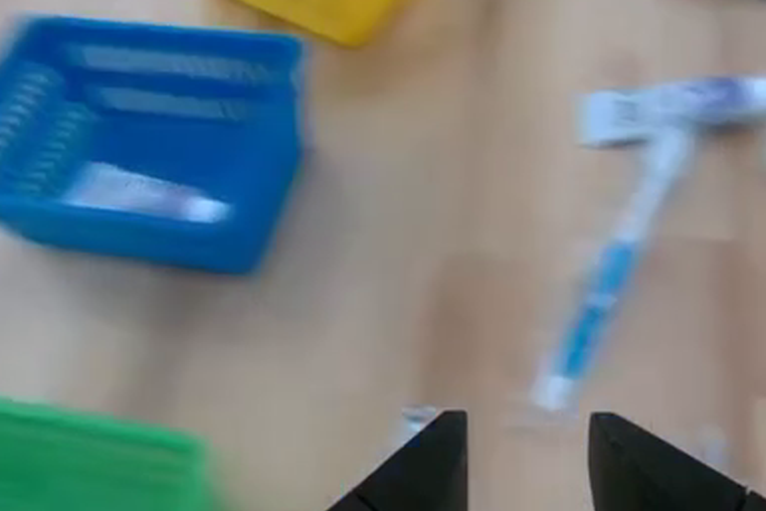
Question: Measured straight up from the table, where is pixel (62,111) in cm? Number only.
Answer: 2.3

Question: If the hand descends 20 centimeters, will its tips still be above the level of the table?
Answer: No

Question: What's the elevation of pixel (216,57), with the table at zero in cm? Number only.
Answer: 4.5

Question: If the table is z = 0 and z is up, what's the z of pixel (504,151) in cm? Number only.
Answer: 0.0

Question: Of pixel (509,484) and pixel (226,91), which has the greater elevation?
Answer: pixel (226,91)

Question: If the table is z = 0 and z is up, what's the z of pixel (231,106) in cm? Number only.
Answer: 1.7

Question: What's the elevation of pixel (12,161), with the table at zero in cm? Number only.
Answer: 2.9

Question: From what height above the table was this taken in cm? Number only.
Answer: 26.0

